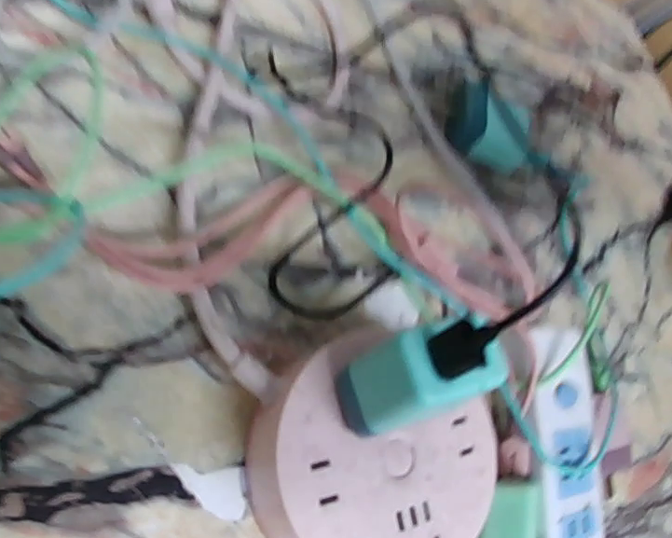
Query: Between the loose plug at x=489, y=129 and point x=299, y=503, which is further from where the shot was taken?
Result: loose plug at x=489, y=129
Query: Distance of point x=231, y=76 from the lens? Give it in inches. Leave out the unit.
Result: 11
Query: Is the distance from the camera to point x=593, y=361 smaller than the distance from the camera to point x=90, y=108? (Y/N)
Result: N.
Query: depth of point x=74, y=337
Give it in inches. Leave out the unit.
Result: 8
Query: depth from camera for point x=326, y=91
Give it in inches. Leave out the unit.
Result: 12
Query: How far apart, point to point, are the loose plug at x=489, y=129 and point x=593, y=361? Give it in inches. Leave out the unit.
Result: 6
